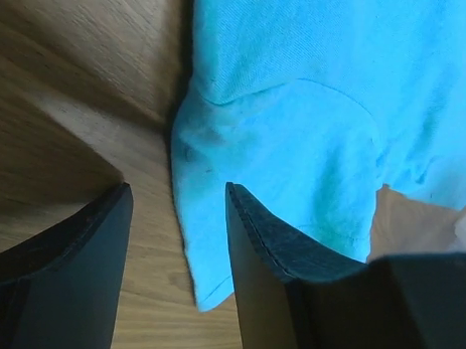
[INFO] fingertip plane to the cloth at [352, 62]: 2.2 in
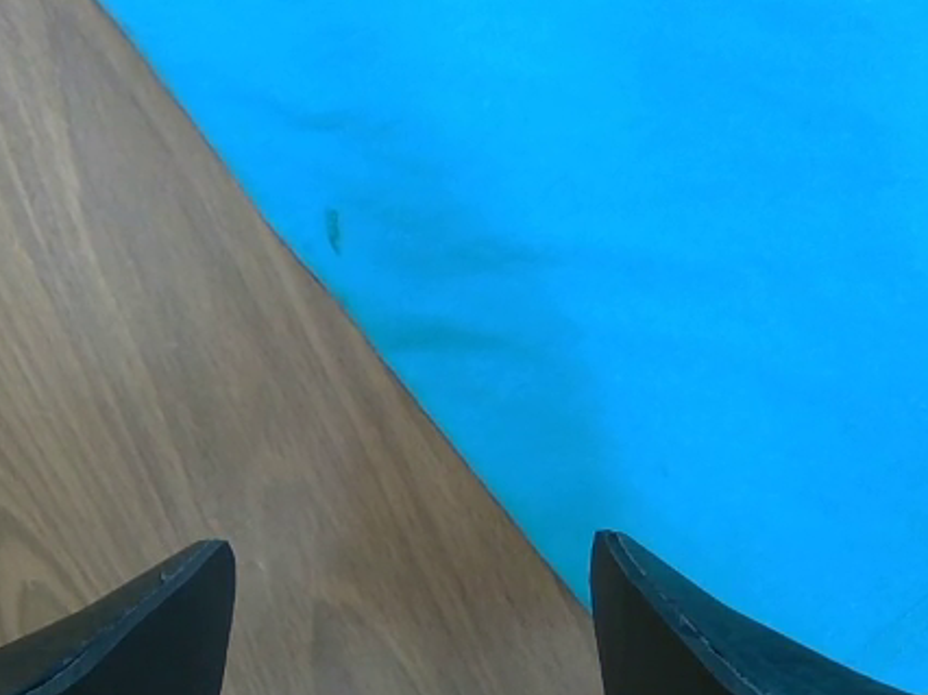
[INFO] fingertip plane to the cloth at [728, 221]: 3.6 in
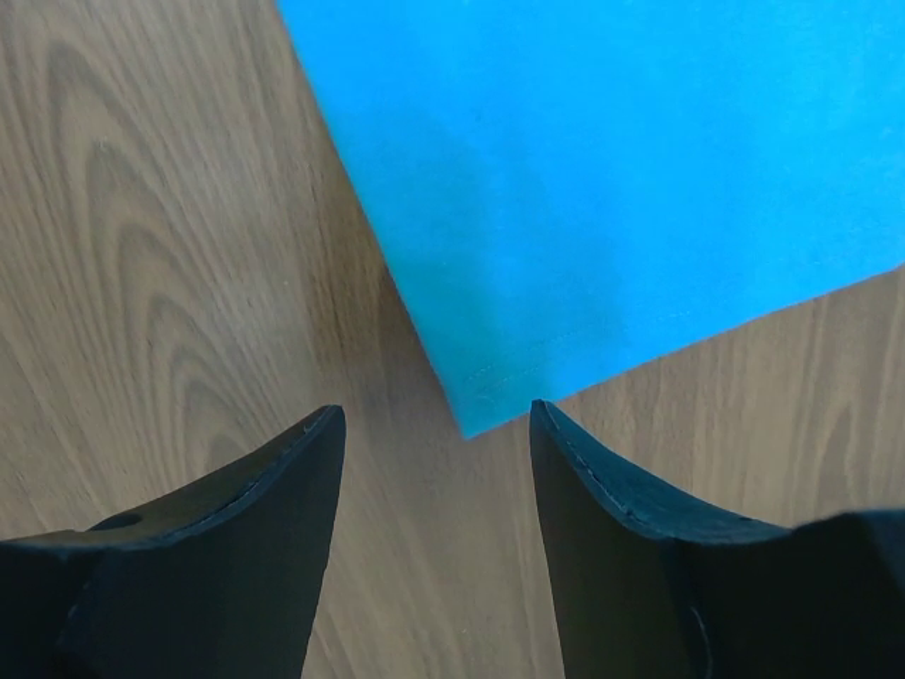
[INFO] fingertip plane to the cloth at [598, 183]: 2.0 in
